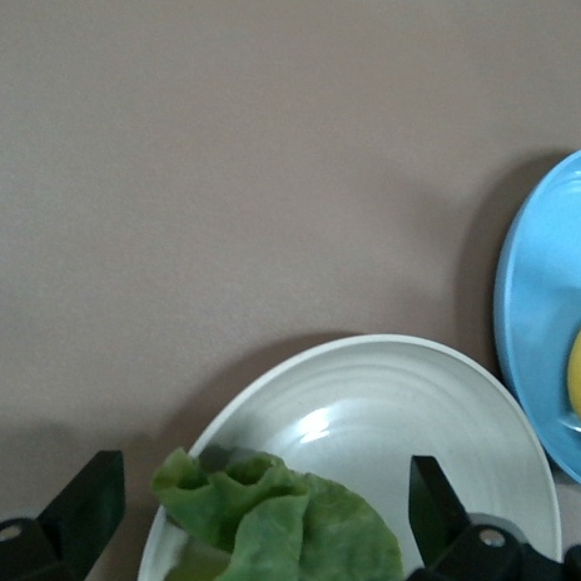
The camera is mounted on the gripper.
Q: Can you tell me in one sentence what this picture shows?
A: A black two-fingered gripper is held over a pale plate with a crinkled green lettuce leaf on it, while a blue dish holding something yellow is partly visible to the right on a plain greyish-brown surface.
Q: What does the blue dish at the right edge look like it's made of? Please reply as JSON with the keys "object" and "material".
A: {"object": "blue dish", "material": "plastic"}
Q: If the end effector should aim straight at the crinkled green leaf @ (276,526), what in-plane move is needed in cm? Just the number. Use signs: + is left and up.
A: (-0.2, -2.1)
